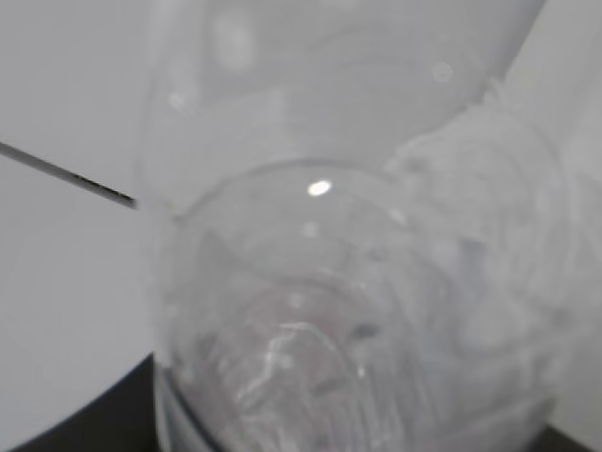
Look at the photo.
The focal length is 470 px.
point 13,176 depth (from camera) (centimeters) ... 34.7
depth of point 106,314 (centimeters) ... 39.8
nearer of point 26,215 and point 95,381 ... point 26,215
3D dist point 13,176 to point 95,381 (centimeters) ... 18.3
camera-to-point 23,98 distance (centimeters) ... 33.2
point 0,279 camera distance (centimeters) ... 36.8
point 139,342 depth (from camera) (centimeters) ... 41.3
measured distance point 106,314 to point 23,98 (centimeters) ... 17.9
